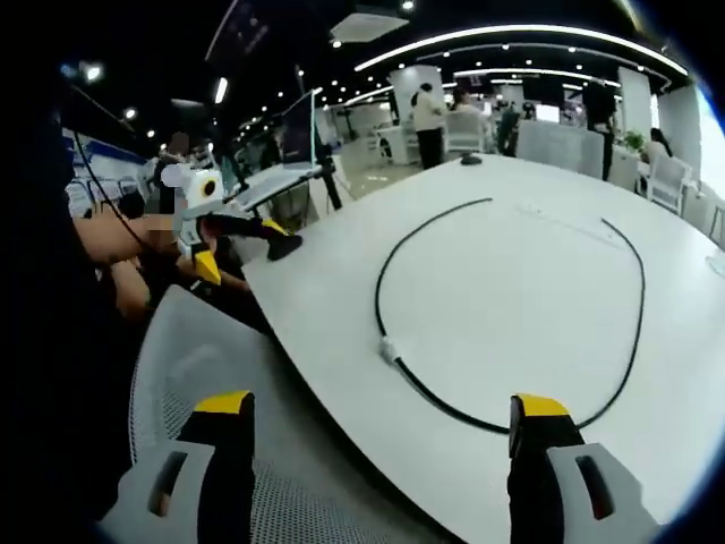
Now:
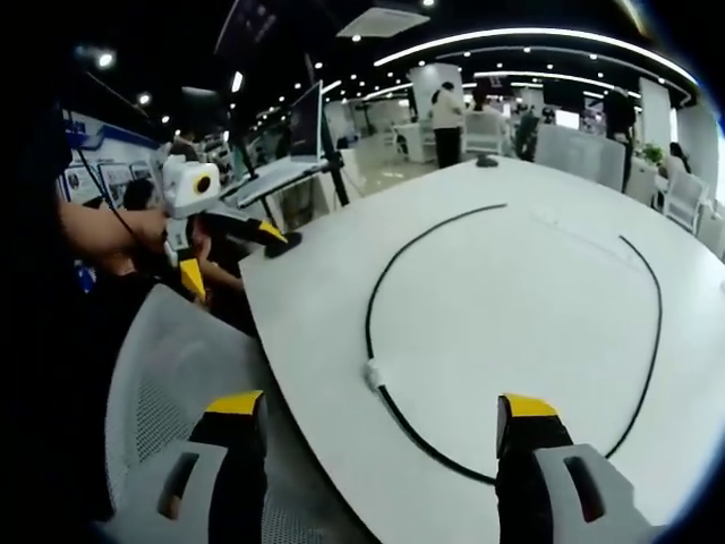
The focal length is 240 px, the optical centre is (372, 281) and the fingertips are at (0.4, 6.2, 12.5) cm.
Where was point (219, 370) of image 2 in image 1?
[238, 363]
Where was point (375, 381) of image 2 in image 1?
[391, 355]
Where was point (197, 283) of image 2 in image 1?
[214, 272]
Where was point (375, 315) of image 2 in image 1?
[383, 300]
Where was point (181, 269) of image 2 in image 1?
[197, 260]
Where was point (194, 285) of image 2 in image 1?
[211, 273]
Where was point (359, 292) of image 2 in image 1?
[365, 282]
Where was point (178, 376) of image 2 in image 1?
[201, 369]
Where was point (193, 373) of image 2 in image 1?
[214, 366]
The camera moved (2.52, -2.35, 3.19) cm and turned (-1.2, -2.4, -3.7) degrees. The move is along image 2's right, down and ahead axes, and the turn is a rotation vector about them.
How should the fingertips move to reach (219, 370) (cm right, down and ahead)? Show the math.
In image 1: (238, 363)
Lens distortion: too large to triangulate
Estimated depth ≈ 25.1 cm
Right of the camera ≈ -20.1 cm
Down from the camera ≈ 11.6 cm
From the fingertips = (right, down, depth) - fingertips = (-20.1, 11.6, 25.1) - (0.4, 6.2, 12.5) = (-20.5, 5.4, 12.6) cm
If I closed now, would that point be between the fingertips? no
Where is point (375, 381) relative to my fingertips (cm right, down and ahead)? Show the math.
In image 1: (391, 355)
Lens distortion: too large to triangulate
Estimated depth ≈ 24.1 cm
Right of the camera ≈ 0.3 cm
Down from the camera ≈ 10.7 cm
From the fingertips = (right, down, depth) - fingertips = (0.3, 10.7, 24.1) - (0.4, 6.2, 12.5) = (-0.1, 4.5, 11.6) cm
If I closed now, would that point be between the fingertips? no
